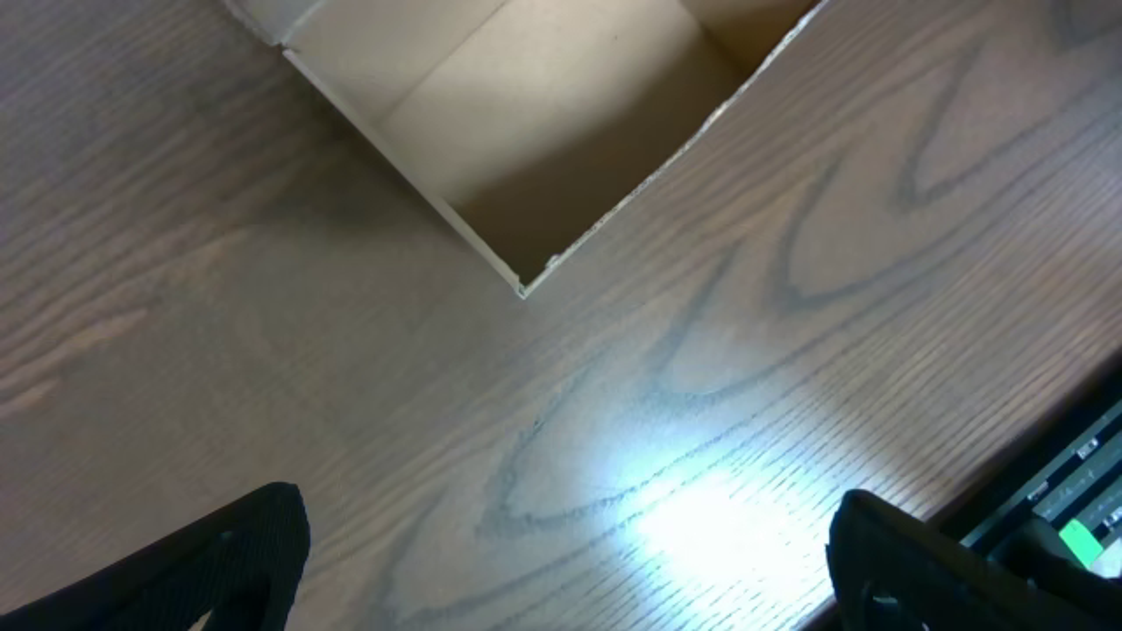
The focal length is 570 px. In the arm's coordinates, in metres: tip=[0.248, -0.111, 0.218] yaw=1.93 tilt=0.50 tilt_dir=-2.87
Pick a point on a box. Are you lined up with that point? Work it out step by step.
Box: pixel (528, 102)
Where the gripper would land: (541, 391)
Error right in the picture ≈ -0.010 m
Error up in the picture ≈ 0.166 m
Picture right, in the arm's axes = (cos(yaw), sin(yaw)) = (cos(1.93), sin(1.93)) = (-0.352, 0.936)
Picture up, in the arm's axes = (-sin(yaw), cos(yaw)) = (-0.936, -0.352)
Move = error right × picture right + error up × picture up = -0.010 × (-0.352, 0.936) + 0.166 × (-0.936, -0.352) = (-0.152, -0.068) m
Goal = tip + move = (0.248, -0.111) + (-0.152, -0.068) = (0.096, -0.179) m
Distance to move = √((-0.152)² + (-0.068)²) = 0.167 m
Lined up (within 0.02 m)? 0.167 ≥ 0.02, so no
